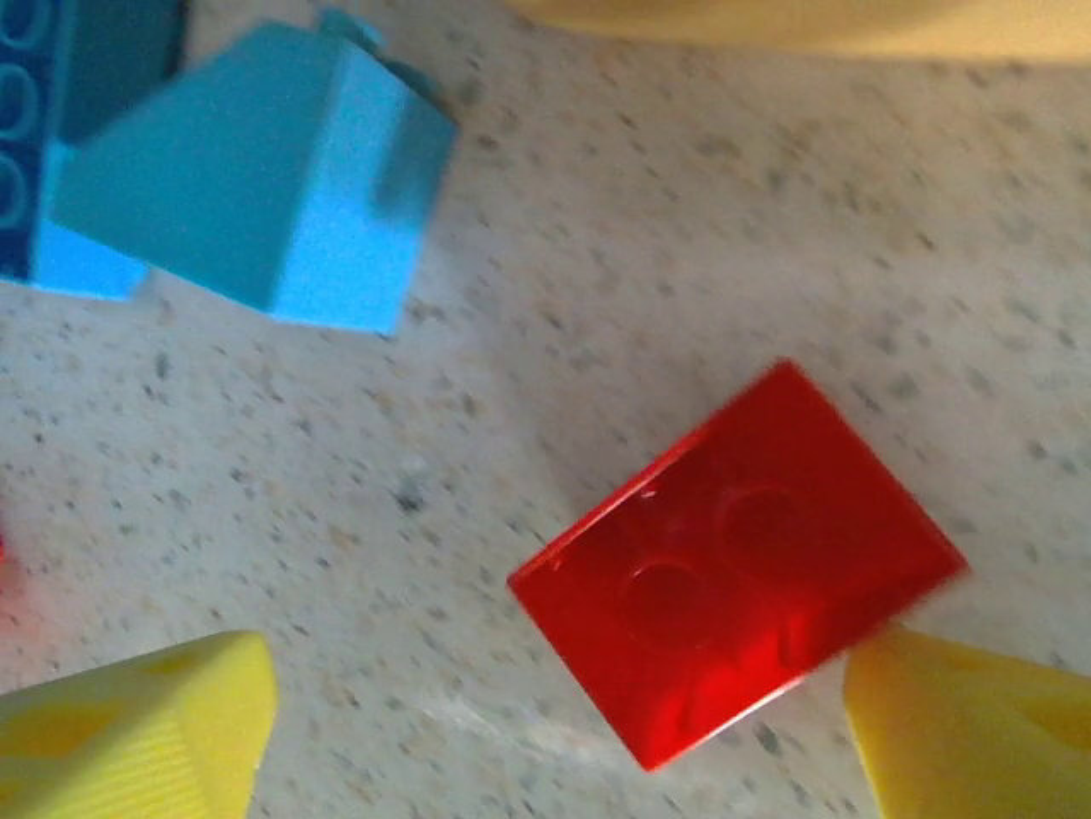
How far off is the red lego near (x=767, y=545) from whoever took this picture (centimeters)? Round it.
approximately 8 cm
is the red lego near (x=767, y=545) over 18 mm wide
yes
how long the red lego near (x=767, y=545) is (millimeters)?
approximately 48 mm
